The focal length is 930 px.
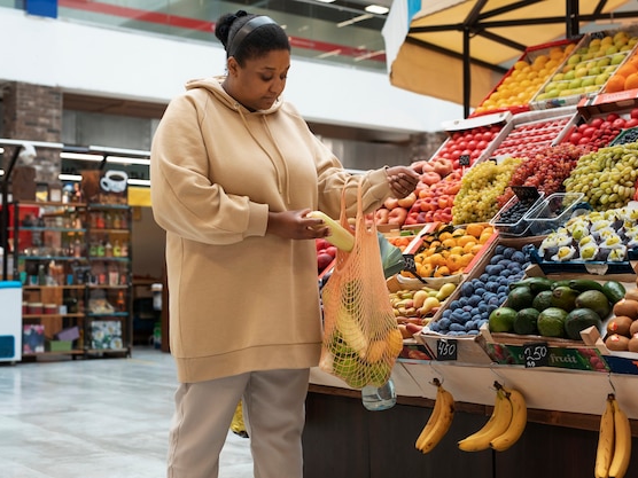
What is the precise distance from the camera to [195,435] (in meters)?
2.53

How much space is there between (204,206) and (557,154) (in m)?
2.21

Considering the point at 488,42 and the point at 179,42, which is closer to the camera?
the point at 488,42

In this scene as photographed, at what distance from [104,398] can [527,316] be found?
5863 millimetres

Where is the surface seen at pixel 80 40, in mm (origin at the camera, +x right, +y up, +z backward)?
(-3508, 2925, -13702)

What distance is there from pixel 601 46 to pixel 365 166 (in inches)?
505

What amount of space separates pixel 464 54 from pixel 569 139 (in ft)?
10.1

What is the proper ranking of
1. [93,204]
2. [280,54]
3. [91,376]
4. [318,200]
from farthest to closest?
[93,204], [91,376], [318,200], [280,54]

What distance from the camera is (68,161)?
48.0 ft

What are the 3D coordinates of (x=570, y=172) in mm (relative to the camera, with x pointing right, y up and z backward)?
(1079, 285, -3991)

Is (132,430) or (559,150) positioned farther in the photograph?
(132,430)

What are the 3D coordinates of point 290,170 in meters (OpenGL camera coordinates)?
(-0.08, 0.20, -2.68)

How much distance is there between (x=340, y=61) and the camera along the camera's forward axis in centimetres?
1669

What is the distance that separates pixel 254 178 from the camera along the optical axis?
258cm

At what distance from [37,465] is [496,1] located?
17.3 feet

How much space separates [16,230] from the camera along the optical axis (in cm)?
1207

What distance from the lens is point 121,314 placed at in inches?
507

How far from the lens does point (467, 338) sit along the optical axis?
3062 millimetres

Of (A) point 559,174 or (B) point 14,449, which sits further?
(B) point 14,449

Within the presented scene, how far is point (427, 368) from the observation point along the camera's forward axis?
10.9 ft

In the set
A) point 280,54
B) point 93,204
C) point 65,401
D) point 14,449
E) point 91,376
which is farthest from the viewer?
point 93,204

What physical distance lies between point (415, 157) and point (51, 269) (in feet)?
25.6

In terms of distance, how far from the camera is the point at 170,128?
2524 mm
